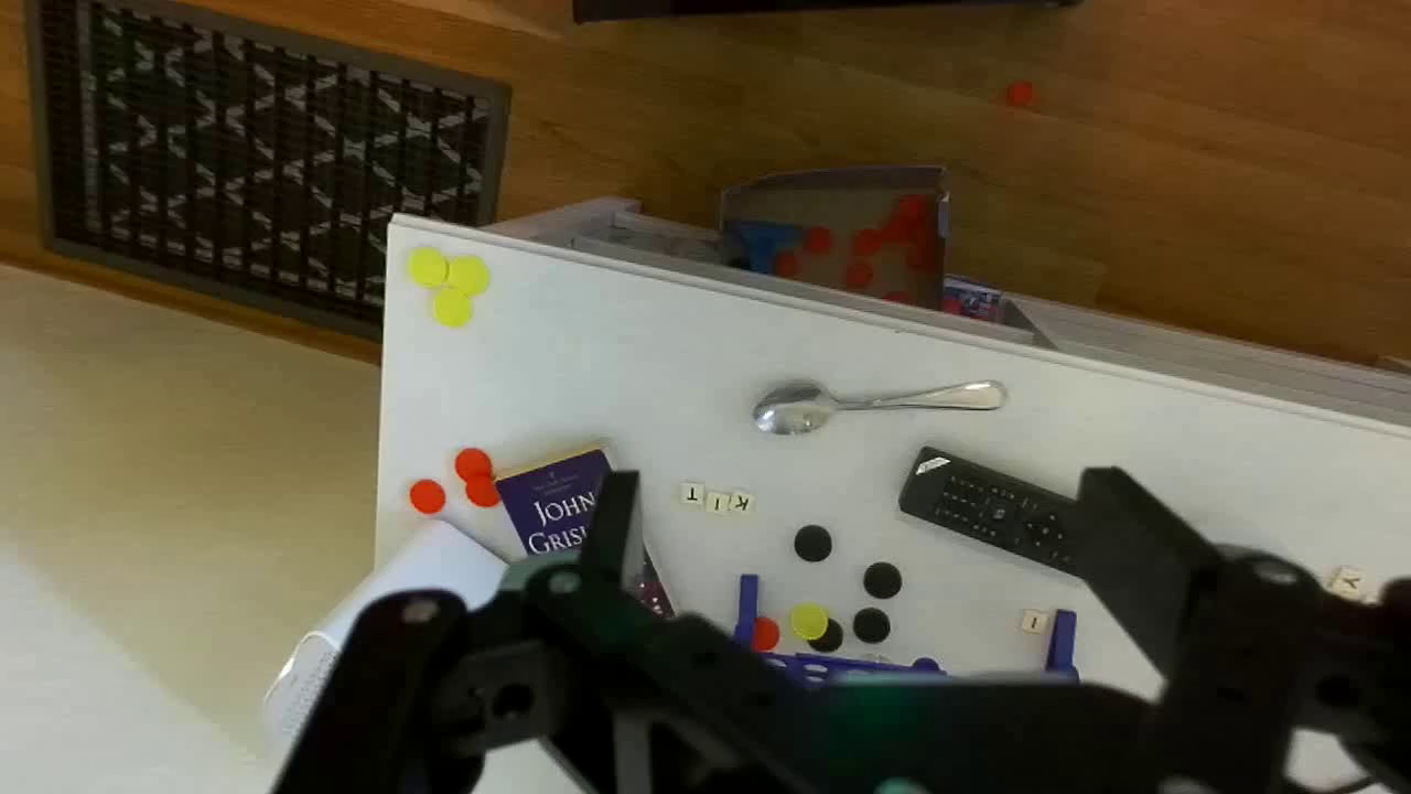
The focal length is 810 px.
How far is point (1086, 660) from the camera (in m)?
0.681
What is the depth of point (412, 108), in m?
1.287
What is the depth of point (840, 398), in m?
0.639
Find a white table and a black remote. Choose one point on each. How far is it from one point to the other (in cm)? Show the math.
White table: pixel (617, 353), depth: about 66.0 cm
Black remote: pixel (992, 511), depth: about 62.4 cm
Offset across the image: about 31.9 cm
Depth offset = 66.0 - 62.4 = 3.6 cm
Straight-line distance = sqrt(offset across the image^2 + depth offset^2) = sqrt(31.9^2 + 3.6^2) = 32.1 cm
